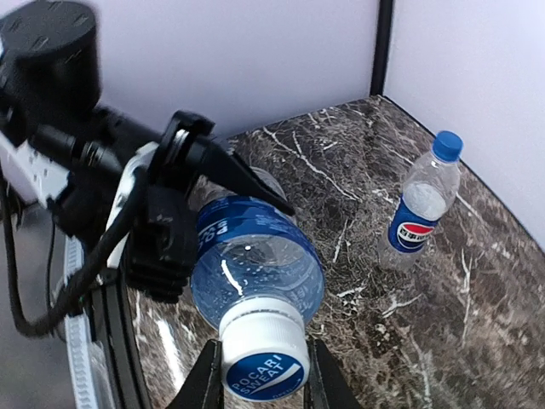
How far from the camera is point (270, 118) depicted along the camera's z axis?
2.334 feet

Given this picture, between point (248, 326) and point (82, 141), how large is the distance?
154 mm

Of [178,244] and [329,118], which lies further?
[329,118]

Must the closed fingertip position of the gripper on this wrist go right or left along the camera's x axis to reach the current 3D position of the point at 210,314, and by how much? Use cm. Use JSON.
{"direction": "left", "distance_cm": 2.5}

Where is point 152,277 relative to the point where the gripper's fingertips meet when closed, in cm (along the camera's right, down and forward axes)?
(-4.1, -2.6, 0.5)

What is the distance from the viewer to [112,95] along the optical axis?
0.51m

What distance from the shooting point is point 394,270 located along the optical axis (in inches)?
16.07

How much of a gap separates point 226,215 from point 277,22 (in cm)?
55.2

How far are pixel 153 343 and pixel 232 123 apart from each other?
0.51 meters

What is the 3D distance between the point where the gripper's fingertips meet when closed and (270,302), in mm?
19

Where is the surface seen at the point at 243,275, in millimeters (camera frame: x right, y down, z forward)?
(-9, 30, 122)

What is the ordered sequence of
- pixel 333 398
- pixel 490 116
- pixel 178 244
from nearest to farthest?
pixel 333 398 → pixel 178 244 → pixel 490 116

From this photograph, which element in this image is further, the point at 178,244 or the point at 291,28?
the point at 291,28

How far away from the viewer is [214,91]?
599mm

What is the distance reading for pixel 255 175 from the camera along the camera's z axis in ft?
0.59

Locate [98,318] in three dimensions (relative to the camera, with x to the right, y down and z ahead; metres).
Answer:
(-0.265, 0.180, 0.389)

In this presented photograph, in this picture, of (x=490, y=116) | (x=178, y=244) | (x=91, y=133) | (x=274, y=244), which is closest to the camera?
(x=178, y=244)

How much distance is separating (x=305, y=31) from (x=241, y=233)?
1.986 feet

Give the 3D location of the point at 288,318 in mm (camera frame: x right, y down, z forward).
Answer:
(8, 37, 91)

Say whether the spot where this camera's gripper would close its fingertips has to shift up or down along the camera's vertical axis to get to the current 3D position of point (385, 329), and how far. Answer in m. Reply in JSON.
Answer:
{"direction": "down", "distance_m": 0.119}

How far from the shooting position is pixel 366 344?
344mm

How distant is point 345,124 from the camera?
0.64 meters

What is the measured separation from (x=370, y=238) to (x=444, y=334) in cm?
19.5

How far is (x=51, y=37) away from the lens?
97 mm

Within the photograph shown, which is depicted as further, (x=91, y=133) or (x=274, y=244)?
(x=91, y=133)

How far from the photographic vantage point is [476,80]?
446 mm

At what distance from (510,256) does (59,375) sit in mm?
785
